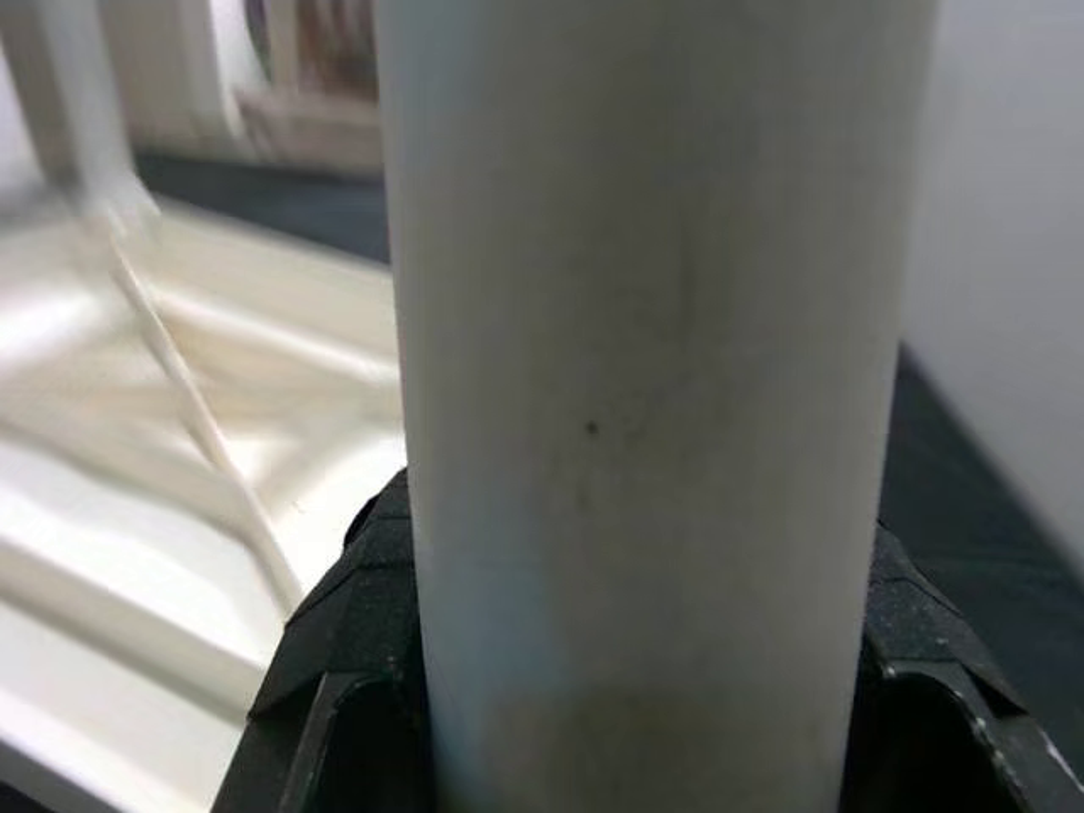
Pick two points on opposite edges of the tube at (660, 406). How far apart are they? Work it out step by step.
Physical size ≈ 4.2 cm
Edges: (405, 406), (890, 406)
Apparent size = 890 − 405 = 485 px
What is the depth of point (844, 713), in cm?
6.1
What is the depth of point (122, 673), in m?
0.224
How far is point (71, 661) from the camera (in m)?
0.225
